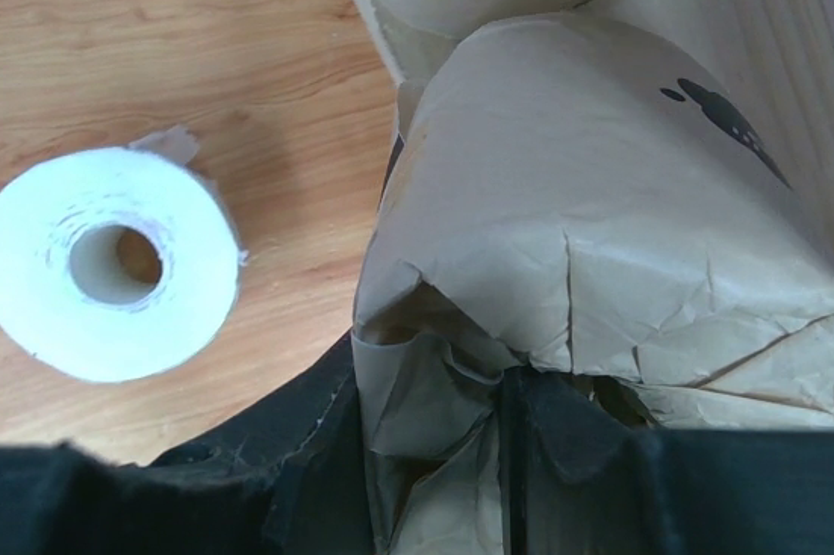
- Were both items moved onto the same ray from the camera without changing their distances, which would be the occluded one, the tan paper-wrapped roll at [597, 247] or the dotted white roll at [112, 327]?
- the dotted white roll
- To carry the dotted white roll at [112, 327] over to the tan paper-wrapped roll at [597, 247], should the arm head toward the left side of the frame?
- no
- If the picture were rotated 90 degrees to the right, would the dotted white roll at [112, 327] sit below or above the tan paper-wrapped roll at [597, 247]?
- above
